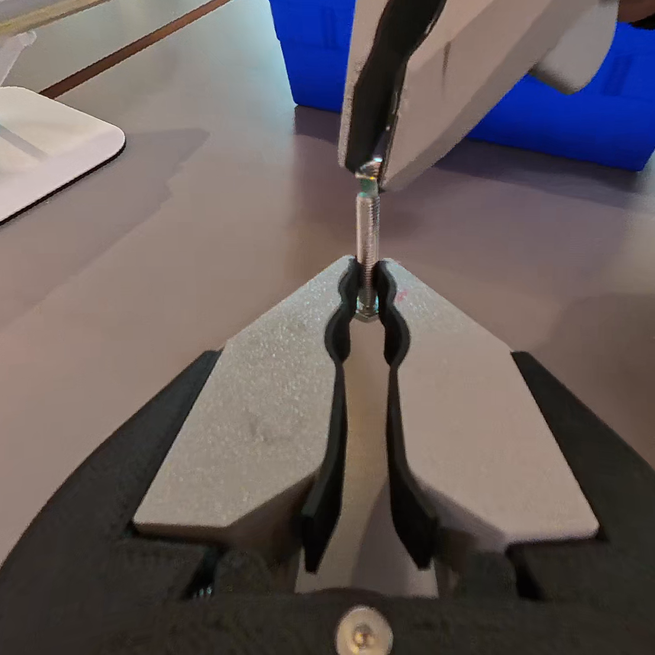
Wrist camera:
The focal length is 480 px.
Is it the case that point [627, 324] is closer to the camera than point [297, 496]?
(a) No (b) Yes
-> (a) No
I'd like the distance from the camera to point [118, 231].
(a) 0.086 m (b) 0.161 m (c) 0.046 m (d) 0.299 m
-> (d) 0.299 m
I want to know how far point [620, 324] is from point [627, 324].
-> 0.004 m
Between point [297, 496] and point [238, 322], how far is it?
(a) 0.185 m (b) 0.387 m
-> (a) 0.185 m
